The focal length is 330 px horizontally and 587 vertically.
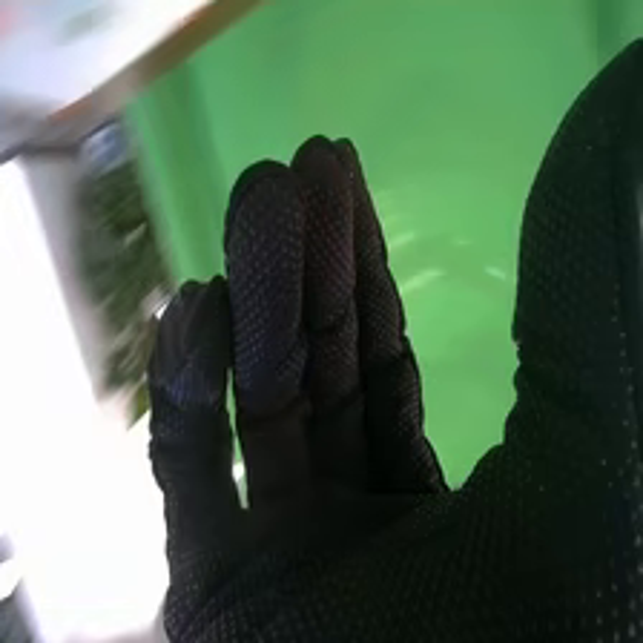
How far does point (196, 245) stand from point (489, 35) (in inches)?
45.94

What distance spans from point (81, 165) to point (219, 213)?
2.006 m

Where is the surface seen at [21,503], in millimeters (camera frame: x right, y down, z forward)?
(-2445, 837, 2600)

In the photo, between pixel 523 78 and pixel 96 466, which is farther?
pixel 96 466

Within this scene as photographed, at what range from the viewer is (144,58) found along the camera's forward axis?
1.181 feet

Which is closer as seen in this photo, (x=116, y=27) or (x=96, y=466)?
(x=116, y=27)

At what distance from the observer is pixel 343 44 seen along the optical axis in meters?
1.140

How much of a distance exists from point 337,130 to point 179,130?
2.058 feet

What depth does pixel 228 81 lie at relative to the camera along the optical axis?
3.959ft

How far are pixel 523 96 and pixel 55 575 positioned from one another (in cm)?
371.9

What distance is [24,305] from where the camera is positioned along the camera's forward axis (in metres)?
2.415

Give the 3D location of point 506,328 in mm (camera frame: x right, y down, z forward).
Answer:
(726, 21, 1289)

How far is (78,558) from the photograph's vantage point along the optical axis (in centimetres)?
268.6

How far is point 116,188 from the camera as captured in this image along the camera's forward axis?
2.589m

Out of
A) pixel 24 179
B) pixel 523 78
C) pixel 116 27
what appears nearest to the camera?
pixel 116 27

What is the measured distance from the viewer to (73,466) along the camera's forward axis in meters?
2.587

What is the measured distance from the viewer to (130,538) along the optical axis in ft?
8.800

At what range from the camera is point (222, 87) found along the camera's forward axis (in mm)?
1214

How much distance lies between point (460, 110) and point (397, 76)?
0.231m

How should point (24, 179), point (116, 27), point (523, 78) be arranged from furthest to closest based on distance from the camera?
point (24, 179)
point (523, 78)
point (116, 27)

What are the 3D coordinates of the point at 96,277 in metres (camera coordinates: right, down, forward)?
(-1.881, -0.196, 2.649)

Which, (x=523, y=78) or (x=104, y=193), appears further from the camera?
(x=104, y=193)

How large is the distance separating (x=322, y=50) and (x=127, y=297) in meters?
2.318
